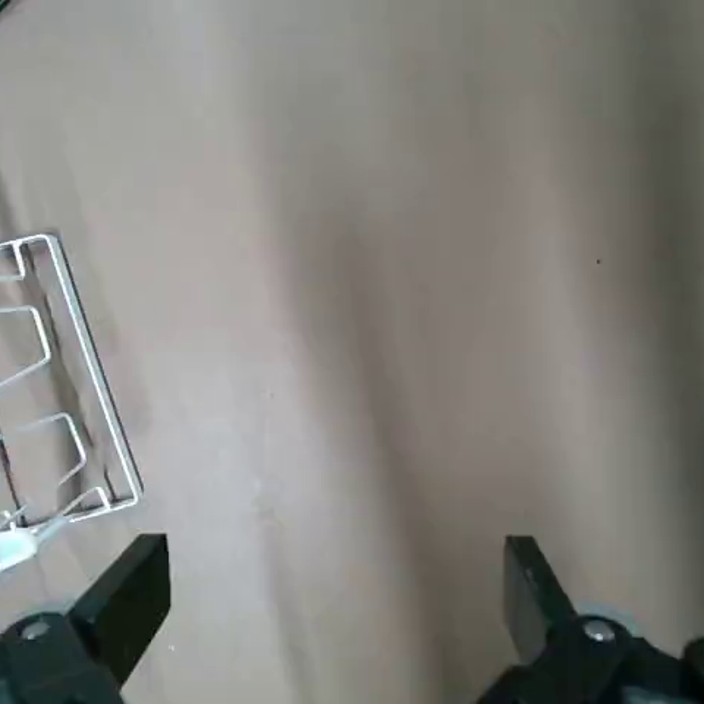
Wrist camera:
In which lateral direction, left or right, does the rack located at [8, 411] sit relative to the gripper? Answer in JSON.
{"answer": "left"}
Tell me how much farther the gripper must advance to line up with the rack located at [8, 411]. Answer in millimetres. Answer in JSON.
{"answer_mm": 300}
